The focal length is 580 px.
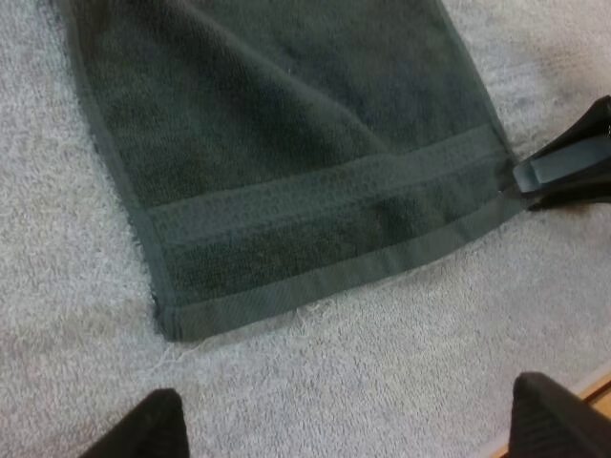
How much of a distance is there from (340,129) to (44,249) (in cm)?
16.4

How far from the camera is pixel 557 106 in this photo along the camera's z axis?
42.9 centimetres

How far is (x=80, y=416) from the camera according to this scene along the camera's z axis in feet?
0.778

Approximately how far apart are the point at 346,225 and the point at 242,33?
0.120 m

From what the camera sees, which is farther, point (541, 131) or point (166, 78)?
point (541, 131)

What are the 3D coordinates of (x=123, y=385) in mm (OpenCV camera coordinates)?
(-82, 62, 248)

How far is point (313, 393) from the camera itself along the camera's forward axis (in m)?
0.283

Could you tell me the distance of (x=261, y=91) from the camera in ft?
1.017

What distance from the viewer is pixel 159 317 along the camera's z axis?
0.857 ft

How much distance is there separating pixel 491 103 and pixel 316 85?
0.136 meters

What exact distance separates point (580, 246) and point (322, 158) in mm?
196

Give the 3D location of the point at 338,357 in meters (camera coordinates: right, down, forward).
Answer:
(0.010, 0.060, 0.294)

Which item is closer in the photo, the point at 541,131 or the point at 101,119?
the point at 101,119

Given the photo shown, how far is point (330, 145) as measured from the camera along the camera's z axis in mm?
321

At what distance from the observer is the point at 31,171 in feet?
0.844

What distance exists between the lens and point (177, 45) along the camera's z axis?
29.8 cm

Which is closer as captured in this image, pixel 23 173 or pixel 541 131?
pixel 23 173

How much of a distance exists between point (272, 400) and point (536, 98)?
0.292 meters

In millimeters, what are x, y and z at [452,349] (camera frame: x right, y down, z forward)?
(75, 62, 325)

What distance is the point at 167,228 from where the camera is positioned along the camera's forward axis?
0.890 ft

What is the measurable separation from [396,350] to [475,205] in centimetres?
11.1
